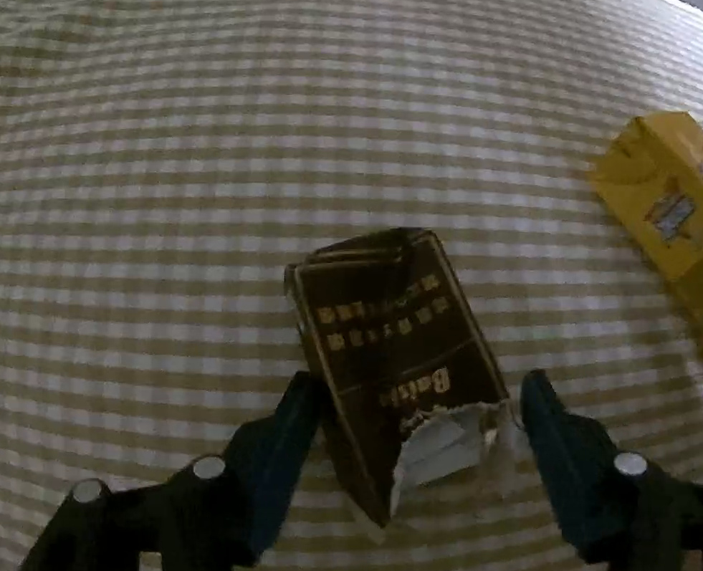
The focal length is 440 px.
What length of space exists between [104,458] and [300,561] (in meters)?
0.070

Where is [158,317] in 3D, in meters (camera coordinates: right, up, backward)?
(-0.063, -0.011, -0.135)

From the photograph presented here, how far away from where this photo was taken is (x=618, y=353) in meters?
0.140

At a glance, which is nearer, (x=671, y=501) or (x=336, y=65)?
(x=671, y=501)

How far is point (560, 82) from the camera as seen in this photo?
17.6 cm

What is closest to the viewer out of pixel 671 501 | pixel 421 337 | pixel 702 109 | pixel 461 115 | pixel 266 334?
pixel 671 501

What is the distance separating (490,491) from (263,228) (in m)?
0.113

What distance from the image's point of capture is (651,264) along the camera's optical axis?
152 mm

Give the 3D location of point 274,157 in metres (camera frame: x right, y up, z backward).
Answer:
(-0.029, 0.046, -0.153)

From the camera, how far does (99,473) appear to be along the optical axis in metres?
0.118

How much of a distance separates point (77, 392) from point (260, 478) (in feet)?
0.291

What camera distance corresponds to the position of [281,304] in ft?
0.455

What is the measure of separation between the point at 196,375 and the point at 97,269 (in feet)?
0.175

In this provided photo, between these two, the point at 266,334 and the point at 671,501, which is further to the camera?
the point at 266,334

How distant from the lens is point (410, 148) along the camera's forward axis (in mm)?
158

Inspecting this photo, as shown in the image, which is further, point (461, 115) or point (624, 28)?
point (624, 28)

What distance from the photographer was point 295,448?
9.6 centimetres

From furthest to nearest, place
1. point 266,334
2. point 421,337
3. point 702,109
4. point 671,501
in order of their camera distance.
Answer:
point 702,109
point 266,334
point 421,337
point 671,501

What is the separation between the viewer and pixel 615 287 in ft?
0.485

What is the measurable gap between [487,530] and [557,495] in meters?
0.057

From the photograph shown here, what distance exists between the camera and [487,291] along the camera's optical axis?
0.474ft

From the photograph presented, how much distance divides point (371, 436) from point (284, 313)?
0.050 m

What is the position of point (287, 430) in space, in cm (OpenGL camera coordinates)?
(-1.5, -3.2, -9.4)
